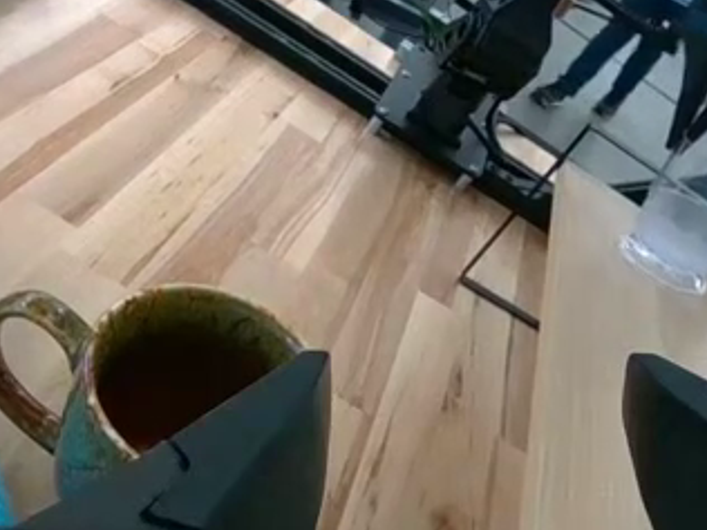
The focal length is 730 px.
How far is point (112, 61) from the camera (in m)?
0.587
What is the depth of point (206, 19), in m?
0.708
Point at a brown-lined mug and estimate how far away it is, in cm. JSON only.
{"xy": [184, 343], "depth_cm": 33.4}
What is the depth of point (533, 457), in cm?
30.6
